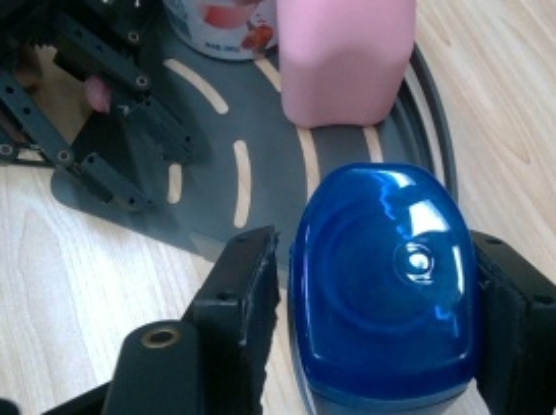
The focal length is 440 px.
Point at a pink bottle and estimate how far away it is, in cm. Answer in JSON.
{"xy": [347, 37], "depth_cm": 19.6}
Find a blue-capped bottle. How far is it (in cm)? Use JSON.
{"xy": [383, 287], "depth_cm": 6.9}
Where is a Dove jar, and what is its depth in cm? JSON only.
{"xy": [229, 27], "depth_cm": 25.5}
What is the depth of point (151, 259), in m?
0.241
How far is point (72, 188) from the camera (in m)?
0.250
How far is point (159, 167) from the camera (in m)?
0.258
